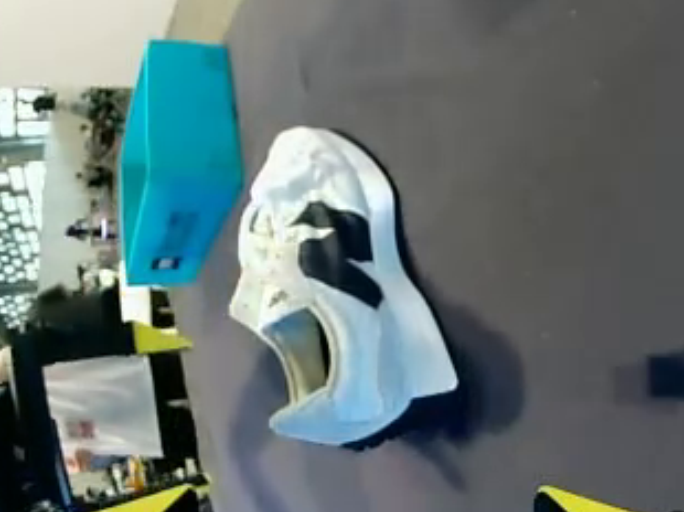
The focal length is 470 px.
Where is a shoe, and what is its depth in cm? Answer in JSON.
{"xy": [325, 292], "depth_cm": 30.4}
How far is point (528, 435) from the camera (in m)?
0.274
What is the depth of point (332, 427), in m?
0.288
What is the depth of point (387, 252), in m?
0.342
